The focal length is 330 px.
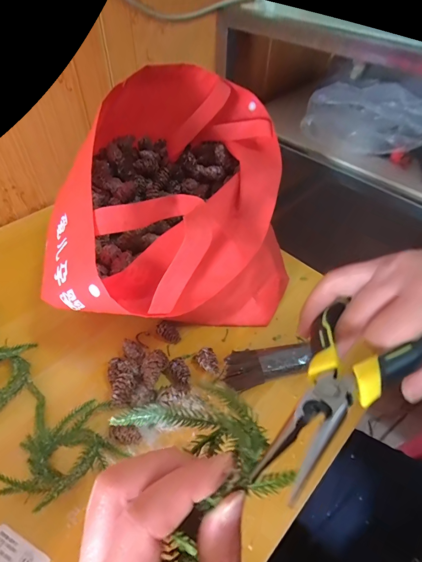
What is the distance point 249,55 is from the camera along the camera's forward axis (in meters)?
0.73

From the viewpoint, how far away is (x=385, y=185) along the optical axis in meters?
0.60

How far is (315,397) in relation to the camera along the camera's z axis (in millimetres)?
161

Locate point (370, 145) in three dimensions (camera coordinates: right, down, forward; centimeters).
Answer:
(29.9, -25.5, 62.3)

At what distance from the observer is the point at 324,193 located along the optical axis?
2.315 feet

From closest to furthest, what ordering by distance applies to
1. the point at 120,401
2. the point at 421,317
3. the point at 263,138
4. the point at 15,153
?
the point at 421,317
the point at 120,401
the point at 263,138
the point at 15,153

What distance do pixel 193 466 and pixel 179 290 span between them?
0.18 m

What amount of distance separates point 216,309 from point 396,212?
1.306 feet

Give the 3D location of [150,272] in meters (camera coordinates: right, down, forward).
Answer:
(-0.060, -0.009, 0.331)

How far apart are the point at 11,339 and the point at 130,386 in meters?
0.18

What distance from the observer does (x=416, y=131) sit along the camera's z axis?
0.60m

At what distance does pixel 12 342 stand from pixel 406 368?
0.43 metres

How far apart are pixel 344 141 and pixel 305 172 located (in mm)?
90

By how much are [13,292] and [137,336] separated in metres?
0.18

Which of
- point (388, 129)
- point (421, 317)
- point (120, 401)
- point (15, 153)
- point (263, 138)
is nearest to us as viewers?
point (421, 317)

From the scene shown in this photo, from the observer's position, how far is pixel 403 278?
18.8 centimetres

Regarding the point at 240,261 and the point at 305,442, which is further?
the point at 240,261

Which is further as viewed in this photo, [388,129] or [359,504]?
[388,129]

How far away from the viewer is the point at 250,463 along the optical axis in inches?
5.48

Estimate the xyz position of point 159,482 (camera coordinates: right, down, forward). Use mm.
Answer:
(-20, 77, 127)

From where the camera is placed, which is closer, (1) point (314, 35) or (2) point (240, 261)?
(2) point (240, 261)

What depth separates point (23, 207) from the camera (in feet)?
1.92

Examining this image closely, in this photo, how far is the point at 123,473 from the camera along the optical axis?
0.442ft
